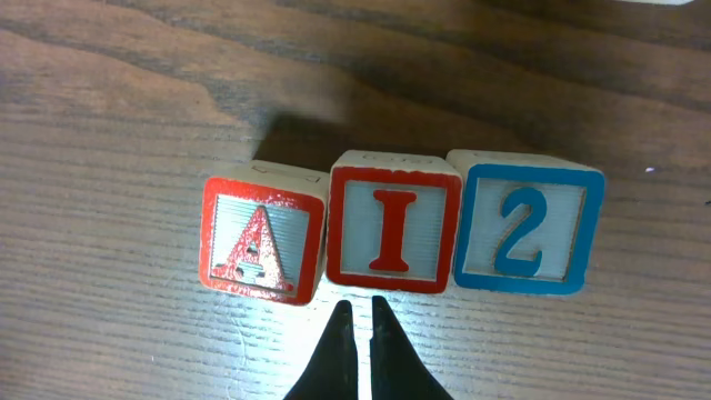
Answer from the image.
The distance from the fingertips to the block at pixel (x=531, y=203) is 2.1in.
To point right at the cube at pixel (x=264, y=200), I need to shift 0.8in left and 1.4in up.
